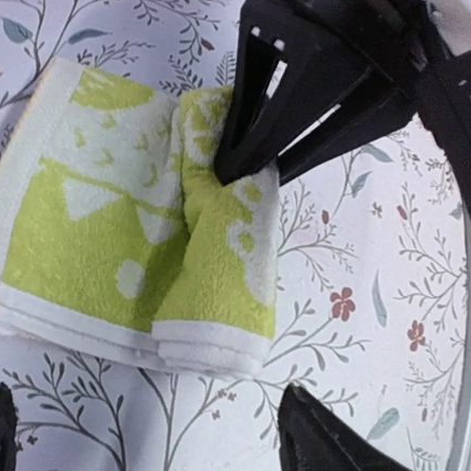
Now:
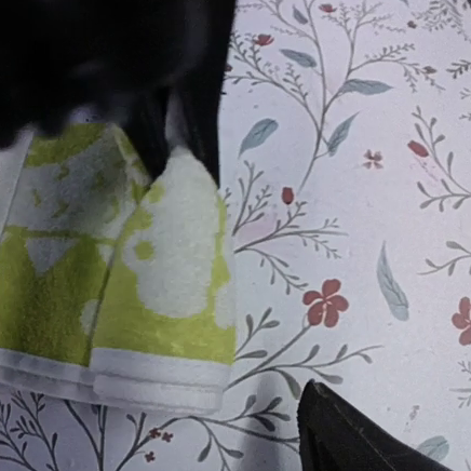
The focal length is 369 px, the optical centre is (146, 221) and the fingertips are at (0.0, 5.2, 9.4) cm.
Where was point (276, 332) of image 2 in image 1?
[312, 318]
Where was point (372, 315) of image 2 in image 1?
[367, 319]
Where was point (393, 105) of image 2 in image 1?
[392, 174]
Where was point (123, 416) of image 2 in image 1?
[195, 378]
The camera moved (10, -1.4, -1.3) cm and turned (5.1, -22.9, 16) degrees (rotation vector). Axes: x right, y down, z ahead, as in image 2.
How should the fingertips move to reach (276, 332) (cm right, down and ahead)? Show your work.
Match in image 1: (312, 318)
Lens distortion: significant, but it mostly cancels in the depth
Corrected for the turn = (312, 318) rotated by (-5.1, 22.9, -16) degrees = (590, 301)
Shift in x = 590 - 276 = 314 px
Pixels from centre = 590 - 146 = 444 px
Depth = (focal length * move right - pixels from centre * move ahead) / shift = (369 * 10 - 444 * (-1.3)) / 314 = (3690 - (-577.2)) / 314 = 4267.2 / 314 = 13.6 cm
Right of the camera: about 5.2 cm
Down from the camera: about 4.4 cm
Offset = (right, down, depth) - fingertips = (5.2, 4.4, 13.6) - (0.0, 5.2, 9.4) = (5.2, -0.8, 4.2) cm
If I closed now, would that point be between the fingertips? no
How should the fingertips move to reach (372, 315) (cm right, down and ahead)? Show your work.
Match in image 1: (367, 319)
Lens distortion: too large to triangulate
Depth: about 11.6 cm
Right of the camera: about 8.4 cm
Down from the camera: about 3.5 cm
Offset = (right, down, depth) - fingertips = (8.4, 3.5, 11.6) - (0.0, 5.2, 9.4) = (8.4, -1.7, 2.2) cm
If I closed now, would that point be between the fingertips? no
